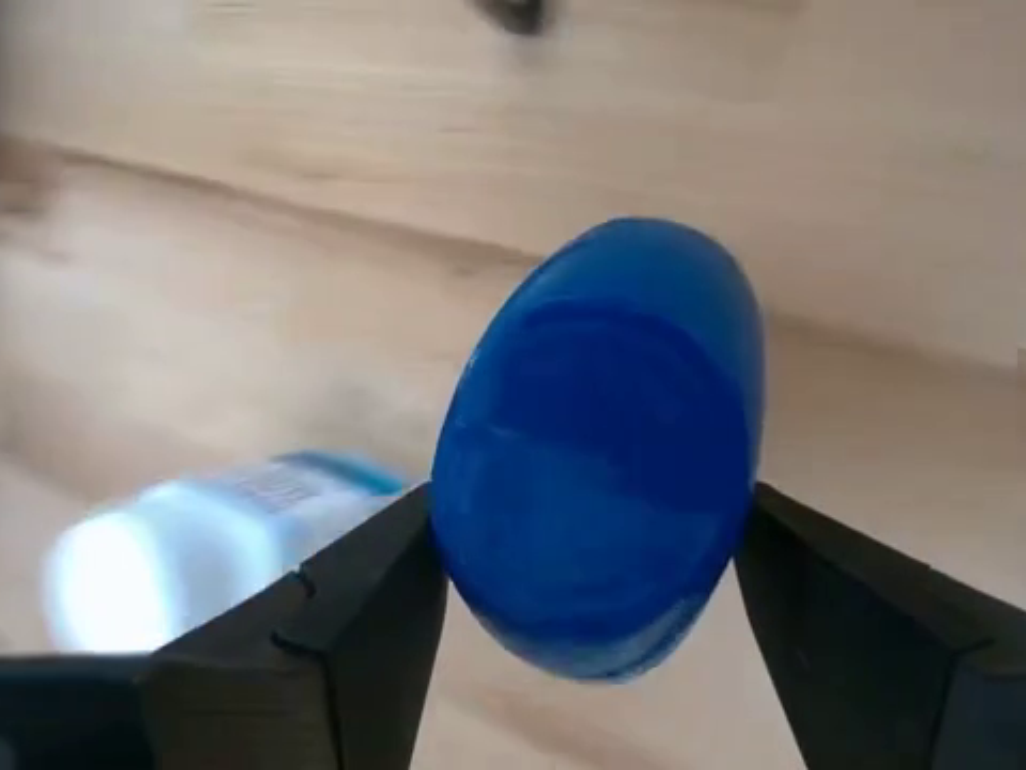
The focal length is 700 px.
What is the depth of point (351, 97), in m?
0.217
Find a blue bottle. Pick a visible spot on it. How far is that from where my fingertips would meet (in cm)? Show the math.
Where the fingertips would meet: at (599, 507), depth: about 10.9 cm
Blue bottle: at (603, 424), depth: about 8.3 cm
Forward = object depth - fingertip depth = 8.3 - 10.9 = -2.6 cm
Right of the fingertips: about -0.2 cm
Down from the fingertips: about -1.4 cm
Distance = sqrt(forward^2 + right^2 + down^2) = sqrt((-2.6)^2 + (-0.2)^2 + (-1.4)^2) = 3.0 cm
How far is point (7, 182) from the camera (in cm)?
29.0
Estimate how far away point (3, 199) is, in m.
0.293
